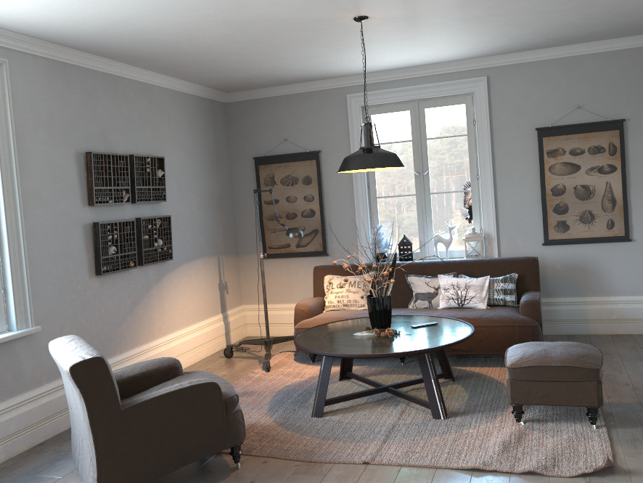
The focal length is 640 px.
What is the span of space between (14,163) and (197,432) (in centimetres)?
221

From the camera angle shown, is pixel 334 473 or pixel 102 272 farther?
pixel 102 272

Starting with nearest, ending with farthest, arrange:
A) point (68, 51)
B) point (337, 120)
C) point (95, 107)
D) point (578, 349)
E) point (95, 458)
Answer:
point (95, 458) → point (578, 349) → point (68, 51) → point (95, 107) → point (337, 120)

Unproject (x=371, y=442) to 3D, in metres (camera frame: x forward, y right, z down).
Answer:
(3.86, 0.30, 1.20)

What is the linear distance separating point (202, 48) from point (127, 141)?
108 cm

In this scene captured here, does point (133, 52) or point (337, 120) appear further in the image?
point (337, 120)

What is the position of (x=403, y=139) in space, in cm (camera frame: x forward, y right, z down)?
(666, 86, -105)

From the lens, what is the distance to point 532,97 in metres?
6.17

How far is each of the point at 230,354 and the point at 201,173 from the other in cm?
187

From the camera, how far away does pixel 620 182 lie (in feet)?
19.5

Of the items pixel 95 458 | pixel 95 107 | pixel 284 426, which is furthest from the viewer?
pixel 95 107

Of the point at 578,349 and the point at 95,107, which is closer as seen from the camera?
the point at 578,349

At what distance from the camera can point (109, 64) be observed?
17.2 feet

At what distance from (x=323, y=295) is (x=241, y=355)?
102cm

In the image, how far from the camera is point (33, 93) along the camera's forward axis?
451 cm

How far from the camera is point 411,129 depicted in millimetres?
6621

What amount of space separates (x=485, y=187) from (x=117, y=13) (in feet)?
12.6

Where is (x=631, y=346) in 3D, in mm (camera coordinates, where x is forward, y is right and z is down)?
(5580, 2700, 915)

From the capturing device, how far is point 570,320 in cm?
619

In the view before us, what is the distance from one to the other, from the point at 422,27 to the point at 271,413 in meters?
3.08

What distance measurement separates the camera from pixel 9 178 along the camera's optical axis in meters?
4.24

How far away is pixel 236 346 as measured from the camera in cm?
626

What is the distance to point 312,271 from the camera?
707 cm
